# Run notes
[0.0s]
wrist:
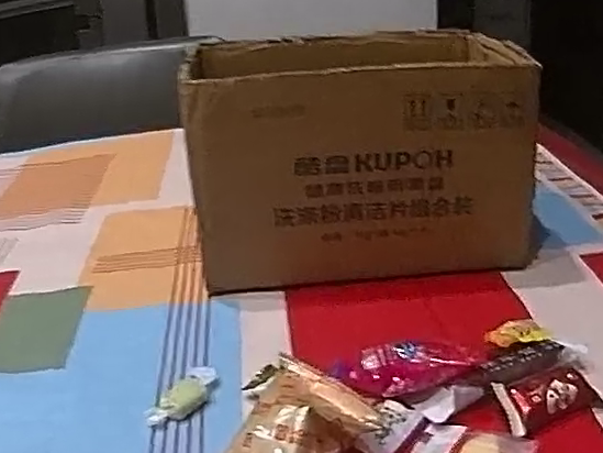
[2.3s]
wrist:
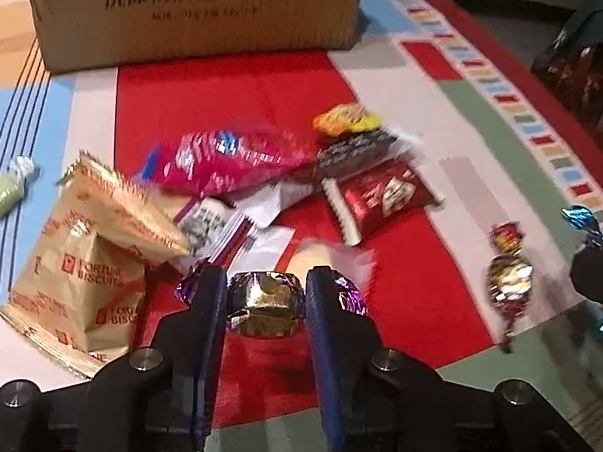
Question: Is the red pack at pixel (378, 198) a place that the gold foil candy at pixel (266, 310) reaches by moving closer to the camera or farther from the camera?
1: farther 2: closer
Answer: 1

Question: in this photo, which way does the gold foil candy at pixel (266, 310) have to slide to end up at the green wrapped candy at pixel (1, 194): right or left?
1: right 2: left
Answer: 2

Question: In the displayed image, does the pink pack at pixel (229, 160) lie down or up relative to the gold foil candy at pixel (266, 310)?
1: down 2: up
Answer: 2

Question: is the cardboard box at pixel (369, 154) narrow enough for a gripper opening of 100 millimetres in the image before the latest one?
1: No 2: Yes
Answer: 1

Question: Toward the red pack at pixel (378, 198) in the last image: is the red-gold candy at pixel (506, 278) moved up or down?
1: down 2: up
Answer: 2

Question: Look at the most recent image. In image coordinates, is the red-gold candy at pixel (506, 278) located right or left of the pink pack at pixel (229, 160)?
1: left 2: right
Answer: 2

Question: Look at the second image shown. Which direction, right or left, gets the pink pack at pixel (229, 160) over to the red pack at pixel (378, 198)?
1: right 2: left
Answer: 1

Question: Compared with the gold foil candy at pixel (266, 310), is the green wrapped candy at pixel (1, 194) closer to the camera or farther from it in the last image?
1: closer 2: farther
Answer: 2

